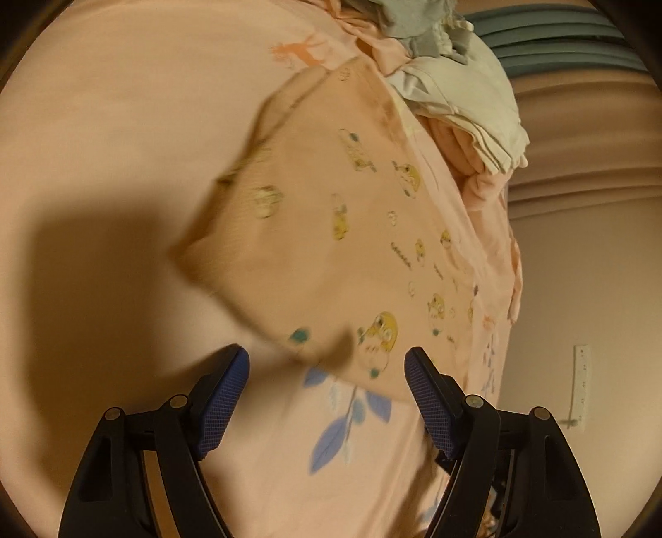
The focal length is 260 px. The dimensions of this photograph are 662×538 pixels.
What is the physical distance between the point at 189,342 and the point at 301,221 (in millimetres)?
79

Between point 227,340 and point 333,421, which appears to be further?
point 333,421

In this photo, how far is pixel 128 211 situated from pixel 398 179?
221mm

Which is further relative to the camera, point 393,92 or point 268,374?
point 393,92

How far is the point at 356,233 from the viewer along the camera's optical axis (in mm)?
164

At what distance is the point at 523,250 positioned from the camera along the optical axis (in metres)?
1.233

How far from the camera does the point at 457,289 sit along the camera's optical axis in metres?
0.332

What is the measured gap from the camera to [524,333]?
103.5 centimetres

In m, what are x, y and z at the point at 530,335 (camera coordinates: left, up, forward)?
(-1.041, -0.265, 1.006)

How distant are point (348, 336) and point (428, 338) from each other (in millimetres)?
125

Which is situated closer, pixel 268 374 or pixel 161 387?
pixel 161 387

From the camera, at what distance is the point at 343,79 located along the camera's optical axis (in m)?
0.181

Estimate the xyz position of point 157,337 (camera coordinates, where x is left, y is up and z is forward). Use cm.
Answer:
(6.8, -2.1, 8.2)

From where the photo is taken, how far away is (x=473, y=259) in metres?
0.448

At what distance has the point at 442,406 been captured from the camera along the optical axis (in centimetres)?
7.4

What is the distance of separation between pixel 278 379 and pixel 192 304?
0.183 feet

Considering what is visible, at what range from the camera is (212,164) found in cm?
10.6

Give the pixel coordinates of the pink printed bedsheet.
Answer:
[104, 104]

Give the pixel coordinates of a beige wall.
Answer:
(579, 290)
